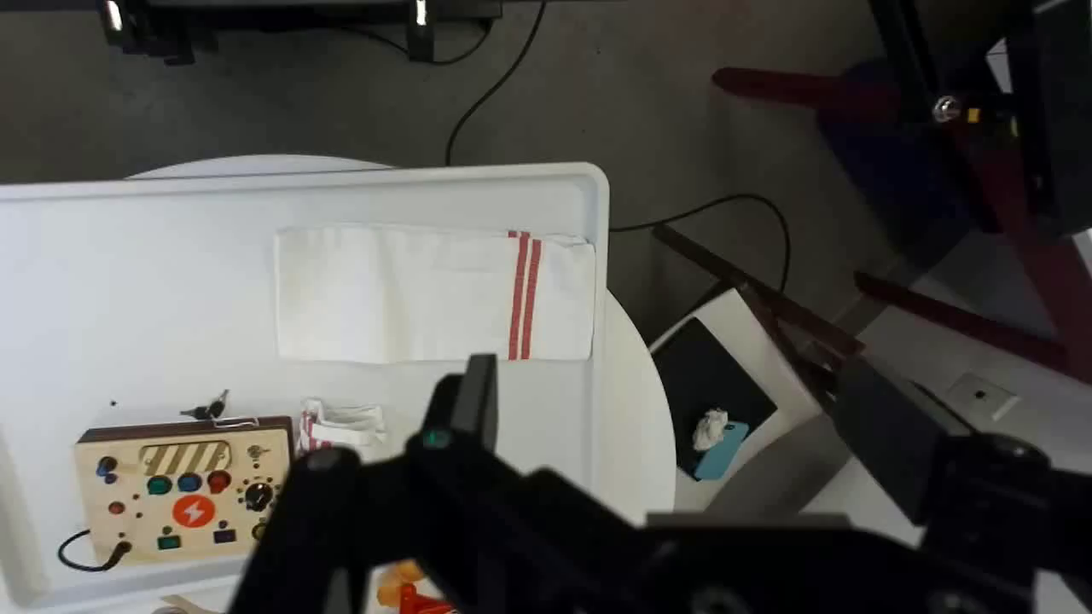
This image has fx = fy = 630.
Am I right that the white cloth seen at [396, 292] is wider than 200 millimetres? Reply YES or NO.
NO
Please, the length of the white cloth seen at [396, 292]?
327 millimetres
